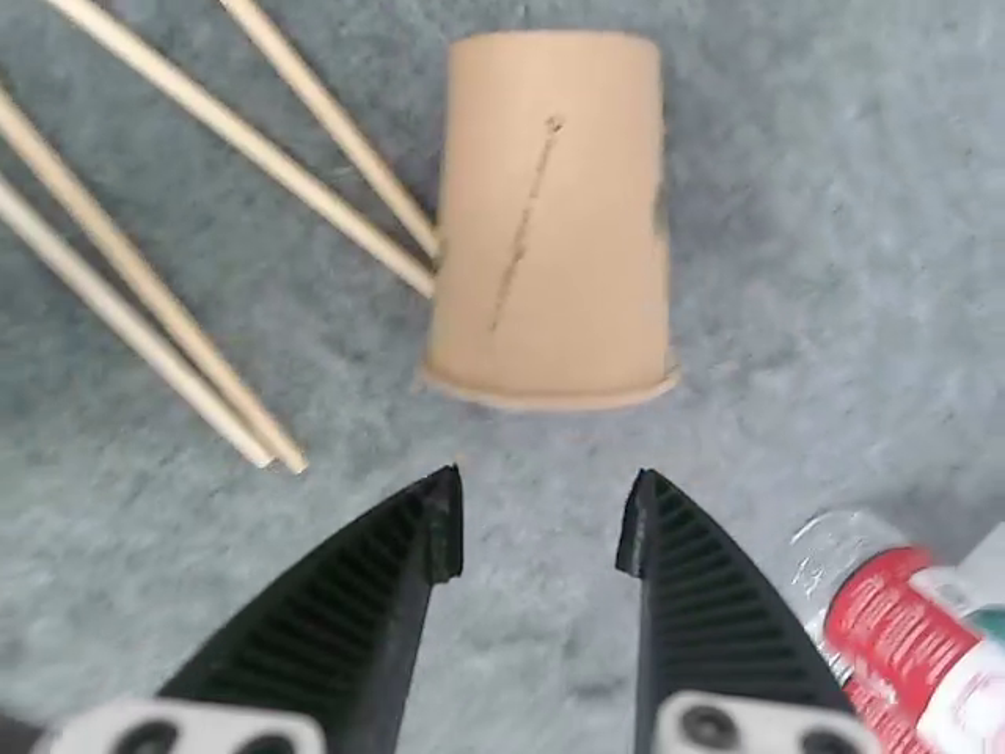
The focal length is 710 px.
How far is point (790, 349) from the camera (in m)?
0.291
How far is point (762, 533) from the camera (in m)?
0.333
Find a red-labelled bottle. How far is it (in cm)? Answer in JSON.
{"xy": [895, 630], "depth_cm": 29.4}
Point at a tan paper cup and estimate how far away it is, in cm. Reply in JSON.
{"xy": [550, 220], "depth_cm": 16.8}
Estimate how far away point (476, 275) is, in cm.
17.6
